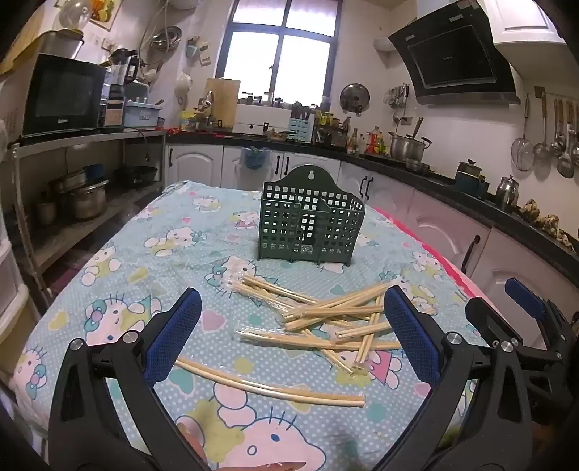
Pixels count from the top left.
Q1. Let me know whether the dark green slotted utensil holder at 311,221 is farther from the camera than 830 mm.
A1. no

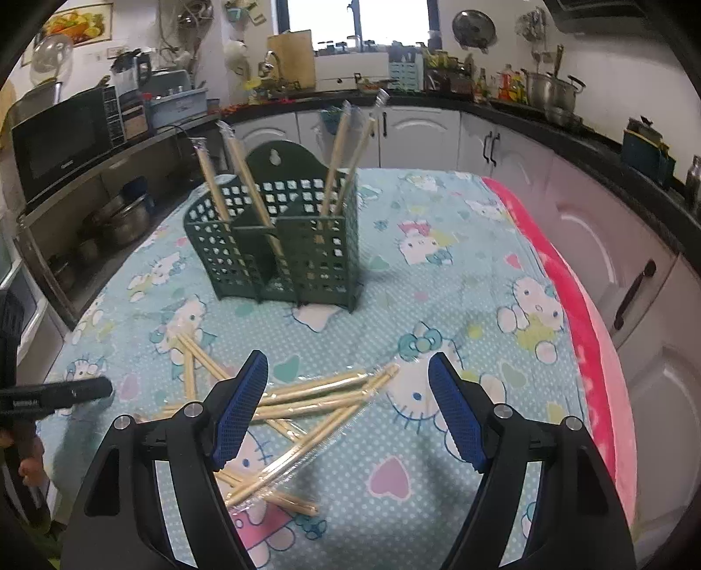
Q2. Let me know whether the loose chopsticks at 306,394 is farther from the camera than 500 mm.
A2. no

